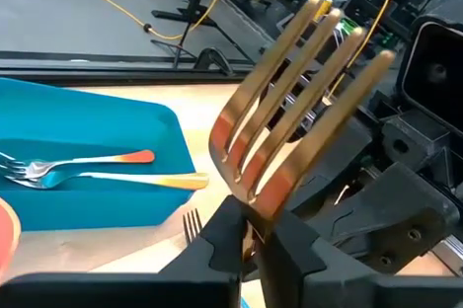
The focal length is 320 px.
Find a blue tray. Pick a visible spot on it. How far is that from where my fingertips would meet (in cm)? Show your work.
Where the fingertips would meet: at (245, 208), depth ≈ 11.0 cm
Blue tray: at (45, 122), depth ≈ 32.9 cm
Forward = object depth − fingertip depth = 32.9 − 11.0 = 21.9 cm
Right of the fingertips ≈ -18.6 cm
Down from the fingertips ≈ -4.9 cm
Straight-line distance = √(forward² + right² + down²) = √(21.9² + (-18.6)² + (-4.9)²) = 29.1 cm
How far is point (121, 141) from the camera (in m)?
0.38
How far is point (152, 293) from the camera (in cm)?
3.5
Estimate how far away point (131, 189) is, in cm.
31.5
